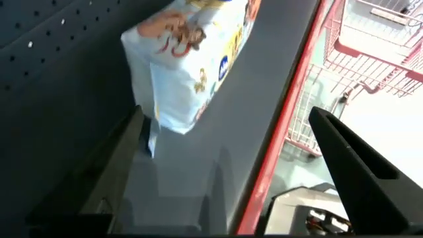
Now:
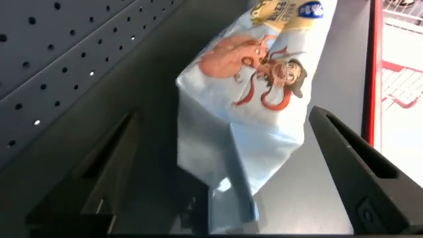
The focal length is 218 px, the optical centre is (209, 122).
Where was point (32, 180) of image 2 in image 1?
[23, 115]
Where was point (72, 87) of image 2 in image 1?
[54, 48]
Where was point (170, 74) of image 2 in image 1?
hidden
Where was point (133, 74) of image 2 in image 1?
[106, 41]
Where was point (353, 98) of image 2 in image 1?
[282, 69]
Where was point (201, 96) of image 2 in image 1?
[136, 48]
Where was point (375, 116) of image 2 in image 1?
[297, 83]
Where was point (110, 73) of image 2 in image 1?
[88, 39]
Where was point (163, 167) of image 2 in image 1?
[125, 111]
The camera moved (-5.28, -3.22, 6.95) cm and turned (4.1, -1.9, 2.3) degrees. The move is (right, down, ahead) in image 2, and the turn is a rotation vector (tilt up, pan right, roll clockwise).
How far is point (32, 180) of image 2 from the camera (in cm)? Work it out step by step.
In image 1: (23, 115)
Lens distortion: small
Corrected for the turn = (23, 115) rotated by (-4.1, 1.9, -2.3) degrees = (35, 138)
Shift in y = 138 − 180 = -42 px
Pixels from centre = 138 − 122 = 16 px
Depth = (focal length × move down − pixels from centre × move ahead) ÷ shift = (218 × (-3.22) − 16 × 6.95) ÷ (-42) = (-701.96 − 111.2) ÷ (-42) = -813.16 ÷ (-42) = 19.4 cm
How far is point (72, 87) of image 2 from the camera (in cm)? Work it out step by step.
In image 1: (54, 48)
Lens distortion: small
Corrected for the turn = (54, 48) rotated by (-4.1, 1.9, -2.3) degrees = (65, 72)
Shift in y = 72 − 87 = -15 px
Pixels from centre = 72 − 122 = -50 px
Depth = (focal length × move down − pixels from centre × move ahead) ÷ shift = (218 × (-3.22) − (-50) × 6.95) ÷ (-15) = (-701.96 − (-347.5)) ÷ (-15) = -354.46 ÷ (-15) = 23.6 cm
